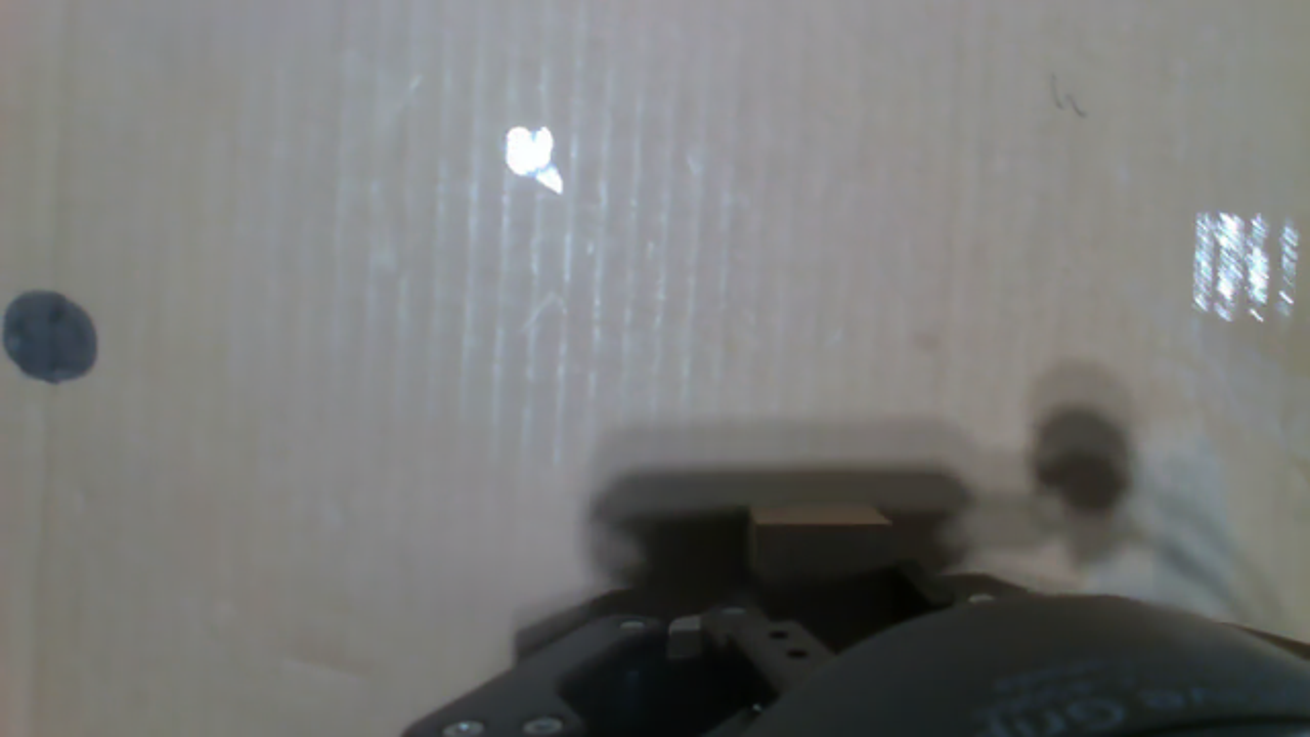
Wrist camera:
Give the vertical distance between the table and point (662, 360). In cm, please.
0.0 centimetres
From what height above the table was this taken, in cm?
23.3 centimetres
